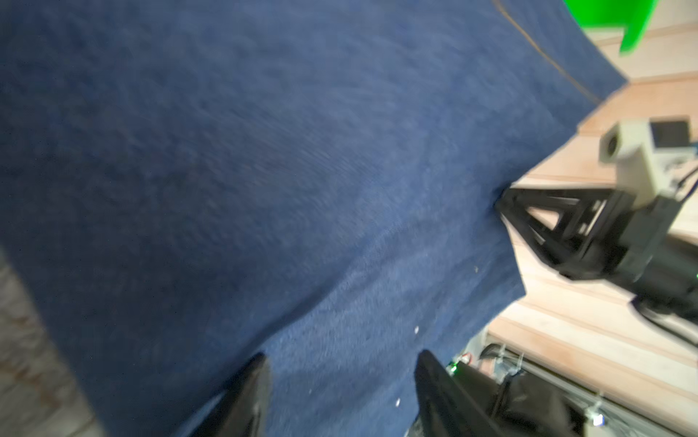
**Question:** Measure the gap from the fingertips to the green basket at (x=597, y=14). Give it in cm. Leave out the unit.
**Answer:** 27.1

